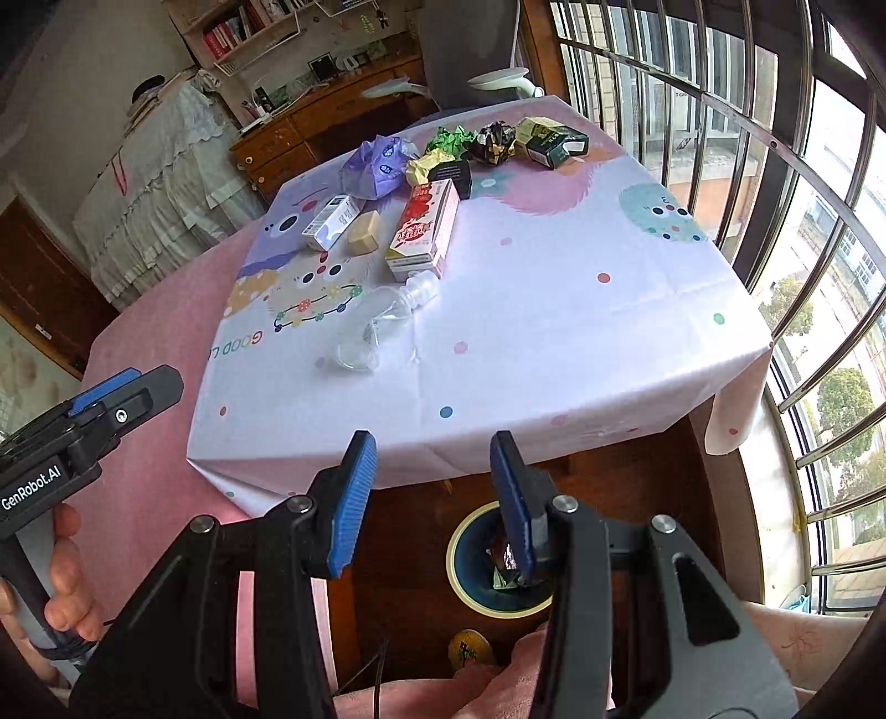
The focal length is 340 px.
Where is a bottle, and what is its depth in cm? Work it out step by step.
Pixel: (386, 308)
Edge pixels: (343, 366), (418, 272)
Size in the image = √((418 - 343)² + (366 - 272)²) = 120 px
Physical size ≈ 12.3 cm
Depth = focal length × physical size / size in the image = 340 × 12.3 / 120 = 34.9 cm
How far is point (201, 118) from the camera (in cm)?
118.1
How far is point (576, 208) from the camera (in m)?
0.357
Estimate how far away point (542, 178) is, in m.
0.406
